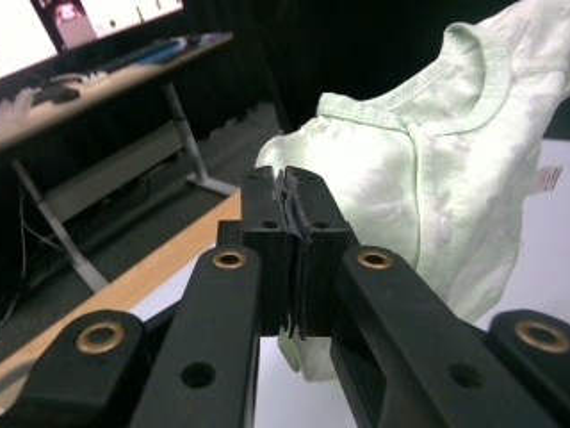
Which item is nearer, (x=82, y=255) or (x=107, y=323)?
(x=107, y=323)

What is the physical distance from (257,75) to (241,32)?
3.968 ft

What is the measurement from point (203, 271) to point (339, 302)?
1.15 inches

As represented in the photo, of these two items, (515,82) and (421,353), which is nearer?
(421,353)

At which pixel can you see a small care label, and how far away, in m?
[547, 177], 0.503 m

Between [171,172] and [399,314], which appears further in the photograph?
[171,172]

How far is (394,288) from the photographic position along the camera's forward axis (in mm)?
69

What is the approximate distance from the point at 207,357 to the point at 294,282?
0.129ft

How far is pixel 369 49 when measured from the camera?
3.773 feet

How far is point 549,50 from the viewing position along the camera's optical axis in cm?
20.8

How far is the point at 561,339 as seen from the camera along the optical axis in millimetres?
62

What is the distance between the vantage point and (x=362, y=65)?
3.988ft

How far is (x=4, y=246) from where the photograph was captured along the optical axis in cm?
150.1

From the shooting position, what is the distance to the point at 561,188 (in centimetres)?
48.4

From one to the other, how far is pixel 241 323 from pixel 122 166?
1.867 meters

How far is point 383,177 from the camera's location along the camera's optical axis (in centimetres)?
14.0

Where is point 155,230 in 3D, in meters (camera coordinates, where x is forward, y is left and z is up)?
(1.801, 0.619, -0.081)

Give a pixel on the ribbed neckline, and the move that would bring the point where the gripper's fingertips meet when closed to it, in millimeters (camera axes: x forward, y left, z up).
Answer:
[483, 109], offset (76, -92, 51)

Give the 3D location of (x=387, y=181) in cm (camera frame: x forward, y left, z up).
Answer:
(14.0, -3.6, 1.2)
